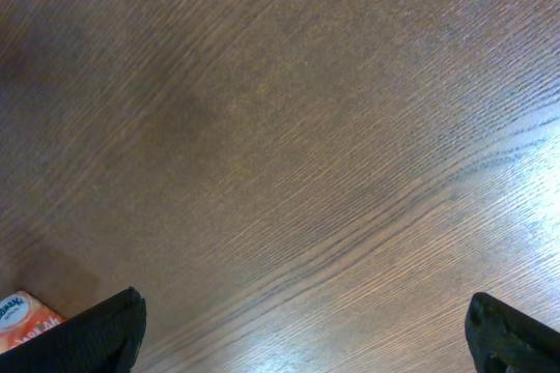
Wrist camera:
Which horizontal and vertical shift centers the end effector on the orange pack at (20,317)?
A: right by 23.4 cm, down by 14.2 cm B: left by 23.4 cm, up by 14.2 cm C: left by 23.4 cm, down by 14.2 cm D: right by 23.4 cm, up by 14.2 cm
C: left by 23.4 cm, down by 14.2 cm
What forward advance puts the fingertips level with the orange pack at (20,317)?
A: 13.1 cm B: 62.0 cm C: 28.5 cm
A: 13.1 cm
